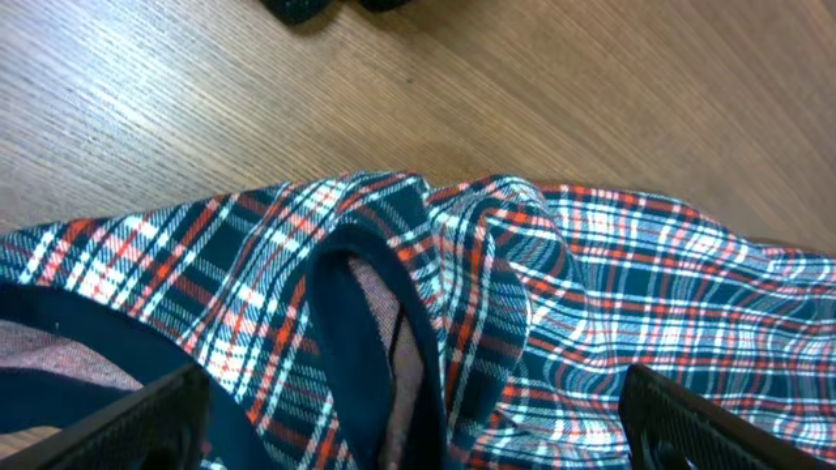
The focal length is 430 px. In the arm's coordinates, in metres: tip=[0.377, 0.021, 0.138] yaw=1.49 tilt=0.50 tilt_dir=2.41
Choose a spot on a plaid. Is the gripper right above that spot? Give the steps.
Plaid: at (546, 289)
Spot straight below the gripper: (353, 308)
Offset right in the image ≈ 0.114 m
Offset up in the image ≈ -0.004 m
Image right, in the arm's axes = (cos(yaw), sin(yaw)) = (cos(1.49), sin(1.49)) = (0.081, 0.997)
Image up, in the arm's axes = (-sin(yaw), cos(yaw)) = (-0.997, 0.081)
Move = offset right × image right + offset up × image up = 0.114 × (0.081, 0.997) + (-0.004) × (-0.997, 0.081) = (0.013, 0.113) m
New position = tip + move = (0.377, 0.021) + (0.013, 0.113) = (0.390, 0.134) m
Distance to move = √(0.013² + 0.113²) = 0.114 m
Lined up (within 0.02 m)? 0.114 ≥ 0.02, so no
